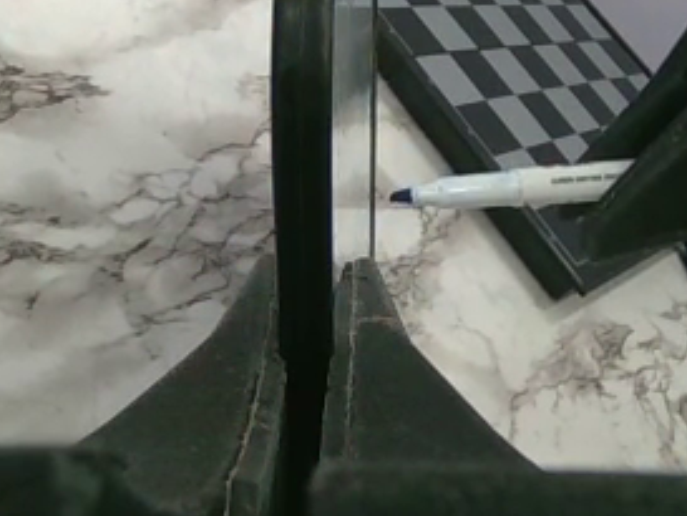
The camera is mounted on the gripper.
Operator: is the surface at 461,185 closer than 6 inches to the camera
Answer in JSON.
Robot: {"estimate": false}
Operator: is the surface at 544,79 closer than 20 inches to the camera
Answer in JSON.
Robot: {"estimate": false}
Operator: is the surface at 509,11 closer than 64 inches to the camera
Answer in JSON.
Robot: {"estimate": true}
